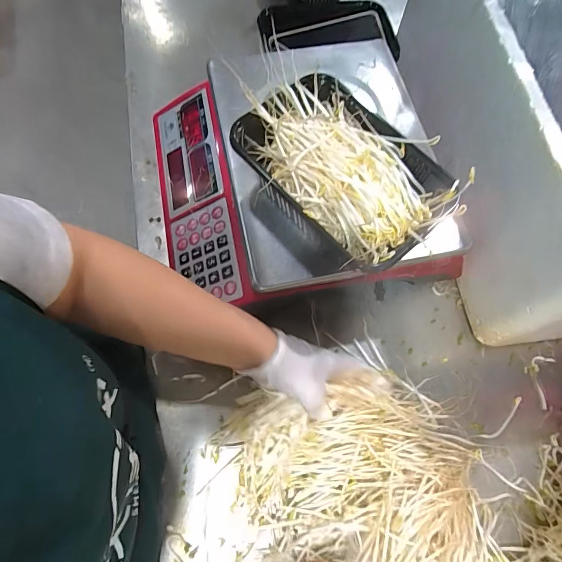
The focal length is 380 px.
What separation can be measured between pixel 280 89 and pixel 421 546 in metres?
0.428

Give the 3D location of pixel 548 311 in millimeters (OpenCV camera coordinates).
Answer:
(236, 27, 335)

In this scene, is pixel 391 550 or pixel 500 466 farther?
pixel 500 466

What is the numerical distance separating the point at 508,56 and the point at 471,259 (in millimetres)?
196

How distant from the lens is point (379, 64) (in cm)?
45.9

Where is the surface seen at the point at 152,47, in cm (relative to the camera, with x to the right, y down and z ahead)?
(-20.4, -37.0, 61.7)

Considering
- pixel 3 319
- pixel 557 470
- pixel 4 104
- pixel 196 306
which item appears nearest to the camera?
pixel 3 319

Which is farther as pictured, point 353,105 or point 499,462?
point 499,462

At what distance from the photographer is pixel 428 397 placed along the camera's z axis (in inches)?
16.54

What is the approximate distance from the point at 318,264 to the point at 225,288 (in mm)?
101

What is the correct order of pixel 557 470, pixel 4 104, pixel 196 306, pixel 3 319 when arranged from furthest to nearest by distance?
1. pixel 4 104
2. pixel 557 470
3. pixel 196 306
4. pixel 3 319

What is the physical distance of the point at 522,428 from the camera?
1.362ft

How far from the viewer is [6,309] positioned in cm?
21.8

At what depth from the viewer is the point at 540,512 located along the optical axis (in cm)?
38.1

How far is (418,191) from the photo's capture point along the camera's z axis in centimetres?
34.2

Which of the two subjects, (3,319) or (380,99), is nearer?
(3,319)

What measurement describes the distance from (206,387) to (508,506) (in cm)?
33.5

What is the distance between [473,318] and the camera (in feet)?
1.429

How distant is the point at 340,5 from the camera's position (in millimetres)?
549

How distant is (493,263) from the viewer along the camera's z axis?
1.299ft

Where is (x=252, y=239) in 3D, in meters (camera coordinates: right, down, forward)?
(-0.028, -0.040, 0.376)

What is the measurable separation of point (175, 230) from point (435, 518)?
0.398 metres

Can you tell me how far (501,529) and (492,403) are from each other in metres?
0.122
